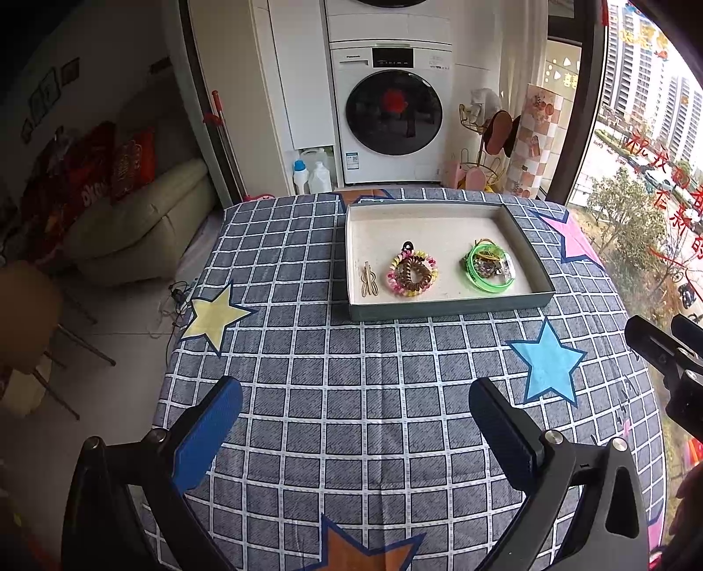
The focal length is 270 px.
* **the spot at (454, 178) depth estimate (centimeters):** 130.6
* **the spot at (211, 242) depth estimate (centimeters):** 133.6
* **the spot at (190, 204) depth estimate (centimeters):** 102.3
* **the spot at (319, 247) depth estimate (centimeters):** 43.2
* **the spot at (453, 464) depth estimate (centimeters):** 22.9
* **the spot at (540, 347) depth estimate (centimeters):** 29.5
